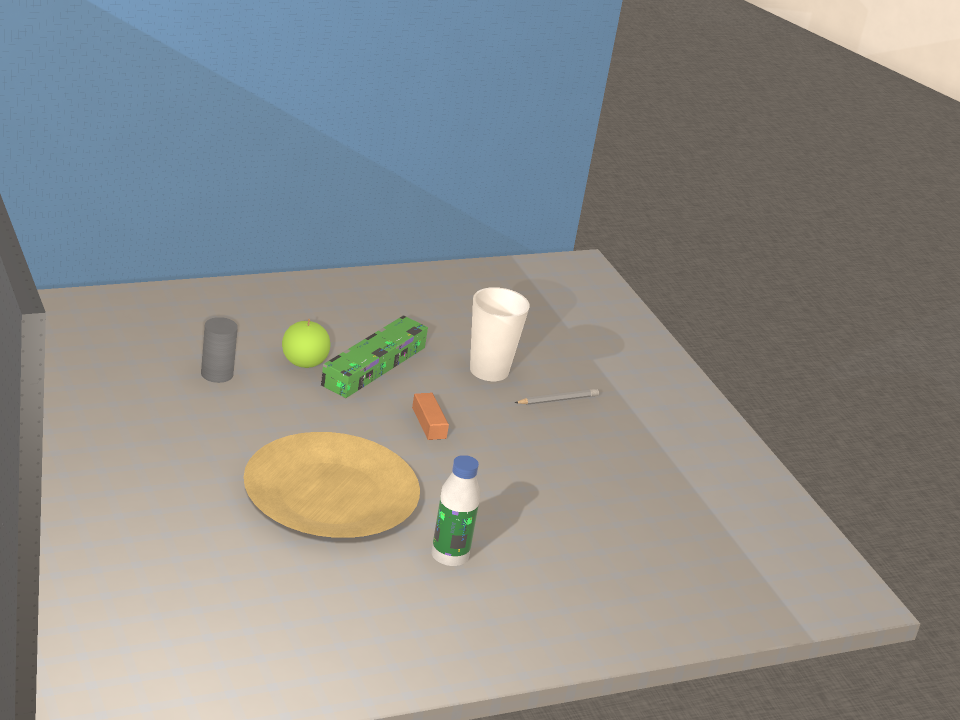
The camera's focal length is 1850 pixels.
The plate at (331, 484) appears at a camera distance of 2.34 m.
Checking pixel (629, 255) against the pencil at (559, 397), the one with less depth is the pencil at (559, 397).
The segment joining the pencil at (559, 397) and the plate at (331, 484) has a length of 0.40 m.
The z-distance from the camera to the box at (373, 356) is 2.54 m.
